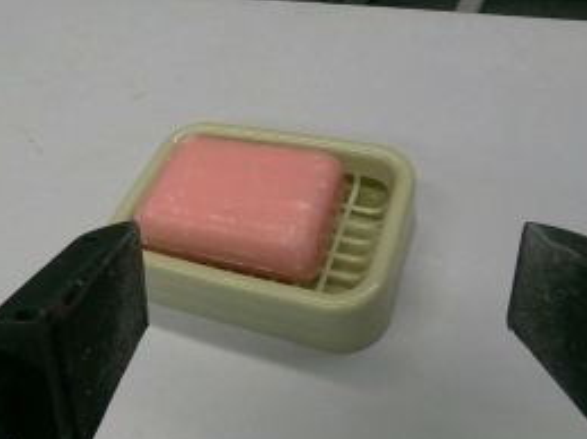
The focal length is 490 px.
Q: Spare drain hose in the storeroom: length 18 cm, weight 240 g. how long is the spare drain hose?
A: 18 cm
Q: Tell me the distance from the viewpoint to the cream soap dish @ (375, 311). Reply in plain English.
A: The z-distance from the camera to the cream soap dish @ (375, 311) is 7.1 inches.
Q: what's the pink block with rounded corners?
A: It's a bar of soap.
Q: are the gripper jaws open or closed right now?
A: Open
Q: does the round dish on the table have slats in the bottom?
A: It does have slats, but the dish is rectangular with rounded corners, not round.
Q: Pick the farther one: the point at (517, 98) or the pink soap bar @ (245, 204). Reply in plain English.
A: From the camera's viewpoint, the farther of the point at (517, 98) and the pink soap bar @ (245, 204) is the point at (517, 98).
